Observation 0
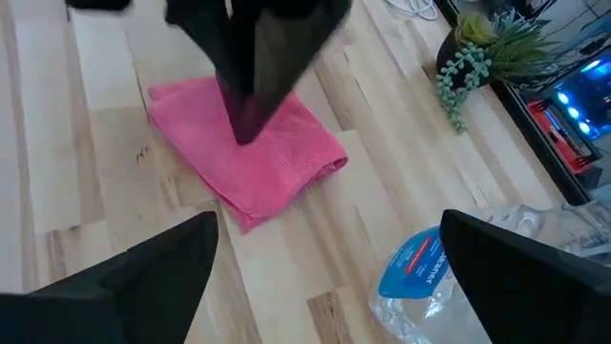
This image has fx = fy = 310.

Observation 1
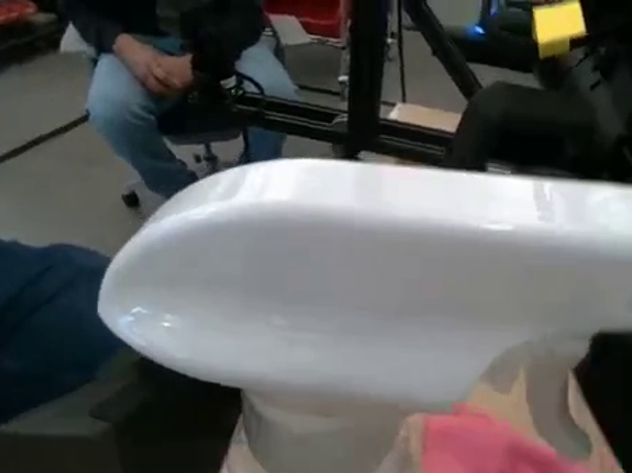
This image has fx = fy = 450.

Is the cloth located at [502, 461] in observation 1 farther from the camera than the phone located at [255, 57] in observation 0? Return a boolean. True
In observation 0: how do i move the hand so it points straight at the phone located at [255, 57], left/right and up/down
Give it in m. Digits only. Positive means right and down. [-0.041, -0.055]
